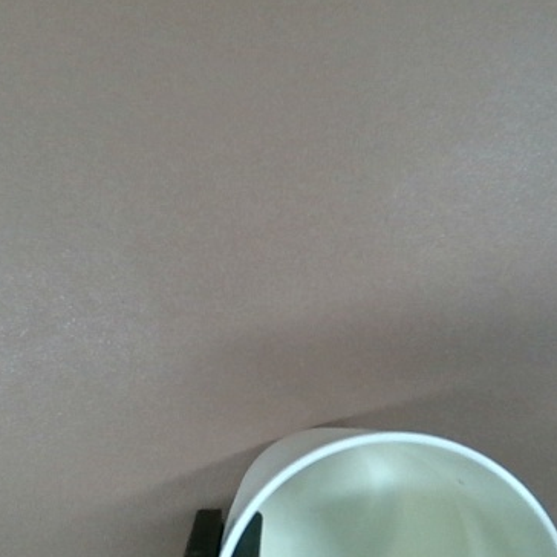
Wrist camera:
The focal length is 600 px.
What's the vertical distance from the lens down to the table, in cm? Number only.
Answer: 20
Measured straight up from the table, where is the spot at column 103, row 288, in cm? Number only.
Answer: 0
